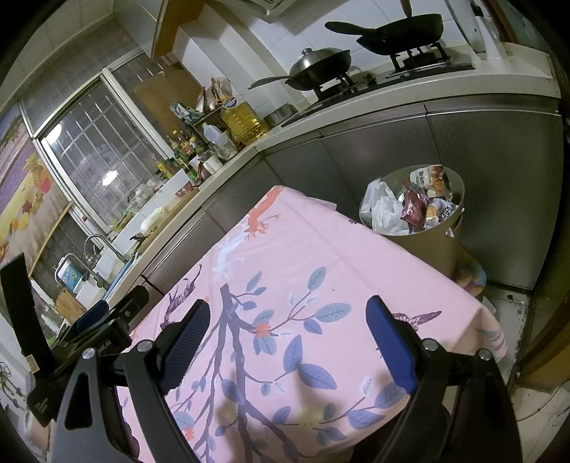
Tell me how far it is between the trash bin at 428,246 and the point at 324,256.
17.2 cm
Of the trash bin at 428,246 and the point at 361,369, which has the smaller depth?
the point at 361,369
Tell me how far into the scene the point at 182,86 sits, measured from the camera.
114.3 cm
How far does the point at 324,256 lie from the point of view of this shot?
33.3 cm
distance from the point at 224,199 to the point at 361,369?
85.3 cm
quick check: the point at 111,208 or the point at 413,218 closer to cam?
the point at 413,218
